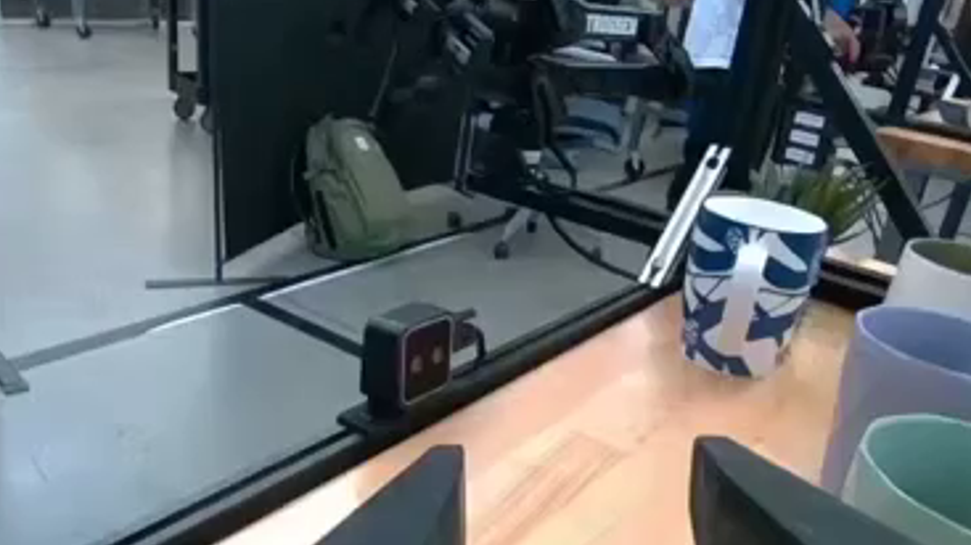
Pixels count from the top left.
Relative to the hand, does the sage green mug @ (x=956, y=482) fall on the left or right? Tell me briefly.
The sage green mug @ (x=956, y=482) is positioned to the gripper's right.
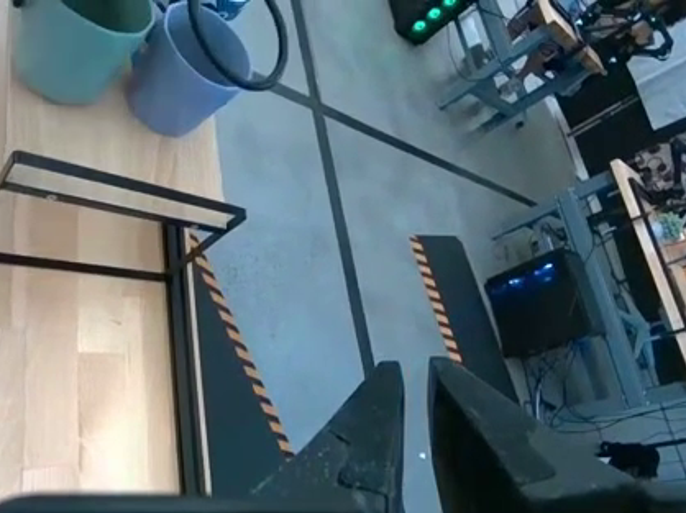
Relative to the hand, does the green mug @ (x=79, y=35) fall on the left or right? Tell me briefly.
The green mug @ (x=79, y=35) is positioned to the gripper's left.
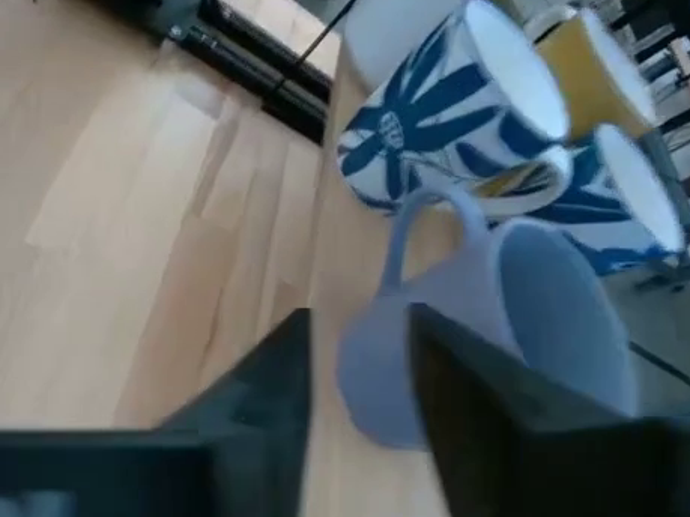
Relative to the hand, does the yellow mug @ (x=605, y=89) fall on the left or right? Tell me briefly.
The yellow mug @ (x=605, y=89) is positioned to the gripper's right.
